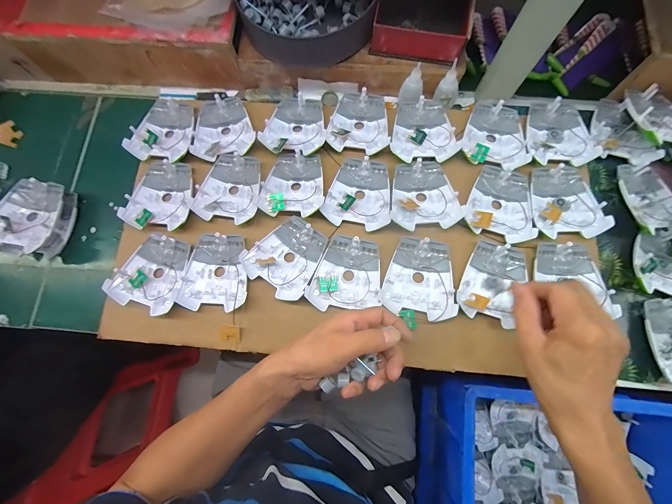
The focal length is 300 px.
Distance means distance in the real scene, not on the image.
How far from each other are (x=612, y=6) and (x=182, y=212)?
761 mm

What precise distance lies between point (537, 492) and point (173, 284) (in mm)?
730

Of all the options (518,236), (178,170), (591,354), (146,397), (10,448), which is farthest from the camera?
(146,397)

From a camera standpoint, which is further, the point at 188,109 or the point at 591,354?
the point at 188,109

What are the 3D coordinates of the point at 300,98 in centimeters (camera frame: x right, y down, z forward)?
(-5.7, -24.8, 48.1)

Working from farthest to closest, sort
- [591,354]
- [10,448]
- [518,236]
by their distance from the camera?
[10,448], [518,236], [591,354]

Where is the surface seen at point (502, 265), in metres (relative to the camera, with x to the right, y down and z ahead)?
(0.233, 0.018, 0.415)

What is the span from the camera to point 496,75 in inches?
17.16

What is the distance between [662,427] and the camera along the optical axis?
1.728 ft

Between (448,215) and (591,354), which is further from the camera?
(448,215)

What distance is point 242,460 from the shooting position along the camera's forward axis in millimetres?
385

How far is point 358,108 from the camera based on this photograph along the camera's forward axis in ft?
1.587

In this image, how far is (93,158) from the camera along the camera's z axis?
19.56 inches

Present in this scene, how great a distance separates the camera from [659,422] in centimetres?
53.6

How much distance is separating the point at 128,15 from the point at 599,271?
2.608 feet

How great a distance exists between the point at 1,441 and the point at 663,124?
1.202m

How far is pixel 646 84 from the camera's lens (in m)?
0.443

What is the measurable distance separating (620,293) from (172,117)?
0.730 meters

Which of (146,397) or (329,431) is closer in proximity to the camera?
(329,431)

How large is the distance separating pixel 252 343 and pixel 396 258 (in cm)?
23.6

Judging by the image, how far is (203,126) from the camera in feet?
1.579

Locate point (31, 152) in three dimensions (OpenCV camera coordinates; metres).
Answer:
(-0.495, -0.161, 0.484)

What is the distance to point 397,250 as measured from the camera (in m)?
0.422
